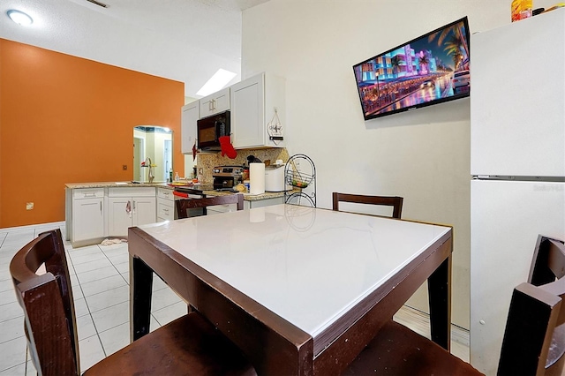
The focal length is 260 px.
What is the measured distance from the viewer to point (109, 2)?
326 cm

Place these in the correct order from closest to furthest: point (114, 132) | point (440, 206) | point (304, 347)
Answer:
point (304, 347) → point (440, 206) → point (114, 132)

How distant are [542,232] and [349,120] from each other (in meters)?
1.55

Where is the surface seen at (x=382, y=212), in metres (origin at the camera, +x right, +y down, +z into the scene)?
(0.82, 0.20, 2.11)

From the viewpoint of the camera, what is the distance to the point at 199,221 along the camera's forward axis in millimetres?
1228

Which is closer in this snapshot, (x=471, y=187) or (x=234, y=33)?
(x=471, y=187)

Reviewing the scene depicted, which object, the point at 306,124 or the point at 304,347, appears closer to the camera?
the point at 304,347

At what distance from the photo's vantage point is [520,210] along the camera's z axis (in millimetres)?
1071

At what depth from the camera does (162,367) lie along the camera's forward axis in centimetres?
70

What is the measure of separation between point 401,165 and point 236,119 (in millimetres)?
1986

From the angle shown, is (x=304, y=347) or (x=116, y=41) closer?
(x=304, y=347)

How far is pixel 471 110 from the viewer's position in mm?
1208

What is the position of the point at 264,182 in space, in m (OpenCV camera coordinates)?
(-0.19, -0.06, 2.71)

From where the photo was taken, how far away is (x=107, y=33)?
4.11 meters

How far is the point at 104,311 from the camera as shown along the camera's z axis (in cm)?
203

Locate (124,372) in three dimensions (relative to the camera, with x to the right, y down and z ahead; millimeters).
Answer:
(-418, 490, 682)

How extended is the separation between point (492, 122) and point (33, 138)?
20.3ft

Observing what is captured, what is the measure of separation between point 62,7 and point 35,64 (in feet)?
5.32

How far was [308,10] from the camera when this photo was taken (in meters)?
2.58

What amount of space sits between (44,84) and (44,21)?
3.90 ft

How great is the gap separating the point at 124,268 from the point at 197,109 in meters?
2.41

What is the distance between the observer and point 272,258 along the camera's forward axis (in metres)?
0.72

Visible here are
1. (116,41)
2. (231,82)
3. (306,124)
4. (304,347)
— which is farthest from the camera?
(231,82)
